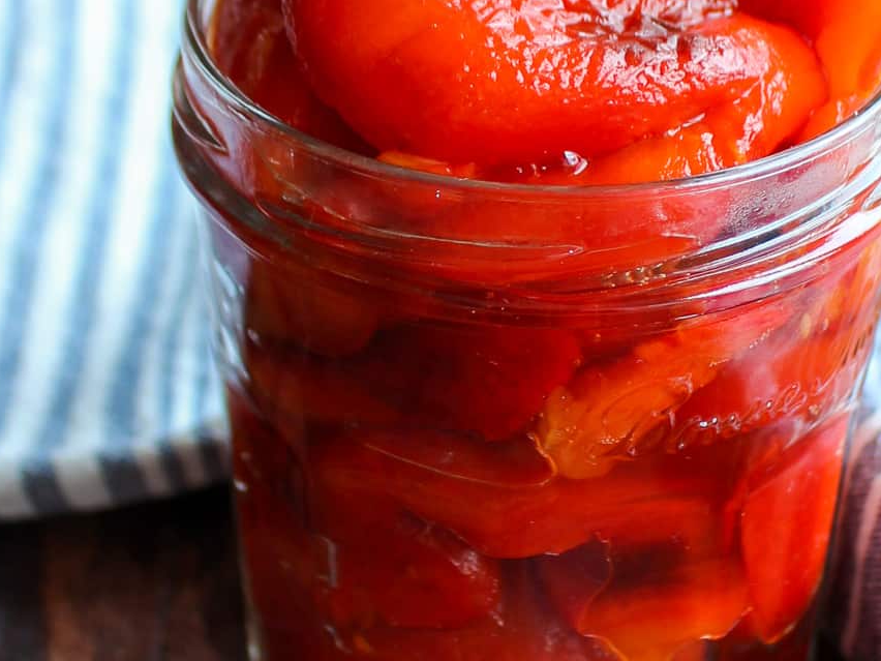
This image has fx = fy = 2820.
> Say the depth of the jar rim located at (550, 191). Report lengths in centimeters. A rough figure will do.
around 30 centimeters
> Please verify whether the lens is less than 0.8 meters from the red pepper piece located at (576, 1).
yes
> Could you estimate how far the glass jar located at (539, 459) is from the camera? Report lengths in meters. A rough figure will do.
around 0.31 meters
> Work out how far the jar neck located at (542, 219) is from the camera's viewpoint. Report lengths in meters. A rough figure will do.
around 0.30 meters
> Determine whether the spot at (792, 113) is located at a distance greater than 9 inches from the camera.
yes
